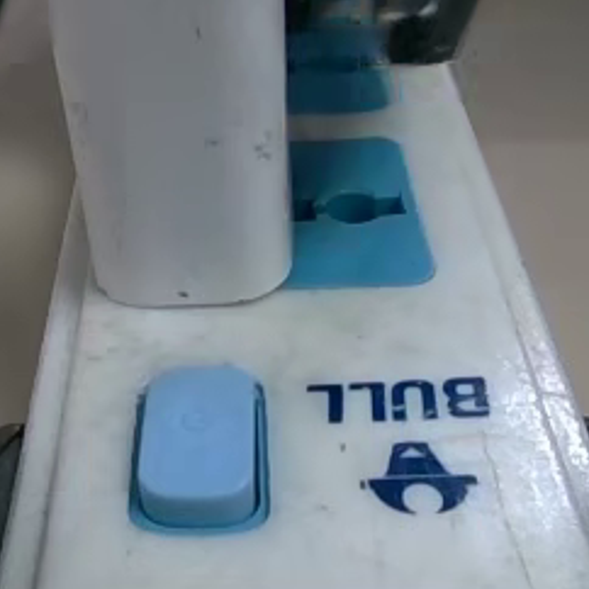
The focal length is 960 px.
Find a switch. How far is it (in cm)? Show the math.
Location: (195, 466)
Edges: (139, 447), (259, 447)
Apparent span = 259 − 139 = 120 px
True span ≈ 1.1 cm
Distance from the camera = focal length × true span / apparent span = 960 × 1.1 / 120 = 8.8 cm
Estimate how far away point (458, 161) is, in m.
0.129
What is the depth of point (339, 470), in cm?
9.2
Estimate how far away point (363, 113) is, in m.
0.139
